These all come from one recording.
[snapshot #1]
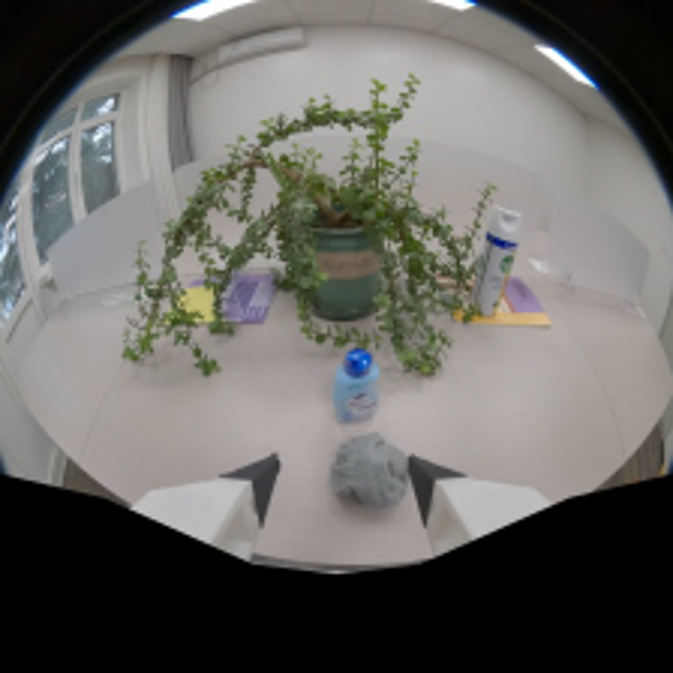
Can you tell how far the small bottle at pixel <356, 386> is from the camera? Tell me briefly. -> About 26.5 cm from the camera.
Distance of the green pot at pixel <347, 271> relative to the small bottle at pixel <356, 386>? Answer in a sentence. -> My estimate is 19.9 cm.
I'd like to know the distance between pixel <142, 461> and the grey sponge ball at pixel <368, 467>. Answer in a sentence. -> They're about 31.2 cm apart.
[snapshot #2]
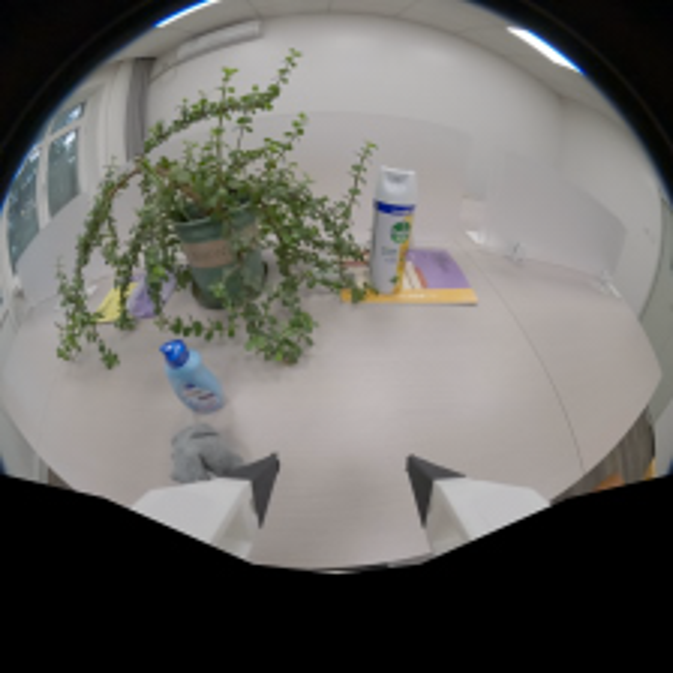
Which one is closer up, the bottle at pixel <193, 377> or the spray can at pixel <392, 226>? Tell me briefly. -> The bottle, by the look of it.
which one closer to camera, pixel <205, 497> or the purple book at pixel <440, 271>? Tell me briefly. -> Looks like pixel <205, 497>.
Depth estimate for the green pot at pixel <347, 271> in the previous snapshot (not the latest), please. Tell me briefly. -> Approximately 39.5 cm.
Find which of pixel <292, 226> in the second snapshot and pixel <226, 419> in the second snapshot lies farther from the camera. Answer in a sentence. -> Pixel <292, 226> in the second snapshot sits farther back.
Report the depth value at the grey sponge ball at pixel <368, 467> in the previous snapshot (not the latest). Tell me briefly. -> About 22.4 cm.
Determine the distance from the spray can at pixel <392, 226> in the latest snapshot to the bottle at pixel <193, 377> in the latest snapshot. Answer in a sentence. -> The distance is about 32.5 cm.
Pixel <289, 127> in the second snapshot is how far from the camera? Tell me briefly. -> 37.4 cm or so.
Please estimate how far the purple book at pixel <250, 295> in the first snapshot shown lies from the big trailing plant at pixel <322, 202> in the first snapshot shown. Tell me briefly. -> 25.9 cm or so.
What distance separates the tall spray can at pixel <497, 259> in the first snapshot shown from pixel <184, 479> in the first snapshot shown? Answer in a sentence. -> It comes to 57.5 cm.
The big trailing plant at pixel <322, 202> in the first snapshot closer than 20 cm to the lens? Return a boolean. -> false
